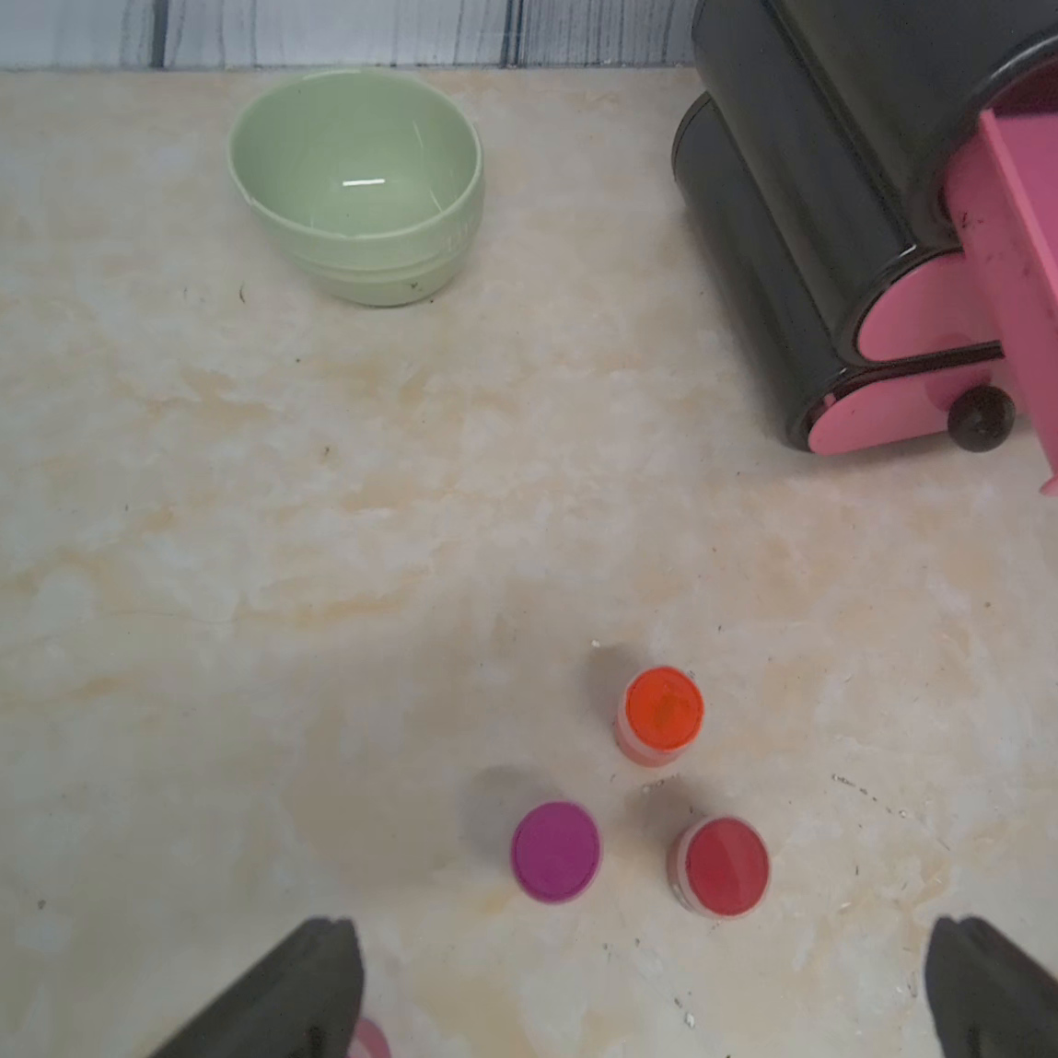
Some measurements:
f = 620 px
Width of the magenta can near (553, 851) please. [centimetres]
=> approximately 3.1 centimetres
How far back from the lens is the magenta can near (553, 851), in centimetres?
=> approximately 21.2 centimetres
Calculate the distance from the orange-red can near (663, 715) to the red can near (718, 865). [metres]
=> approximately 0.052 metres
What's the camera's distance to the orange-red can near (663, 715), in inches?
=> approximately 9.2 inches
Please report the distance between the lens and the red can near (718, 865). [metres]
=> approximately 0.215 metres
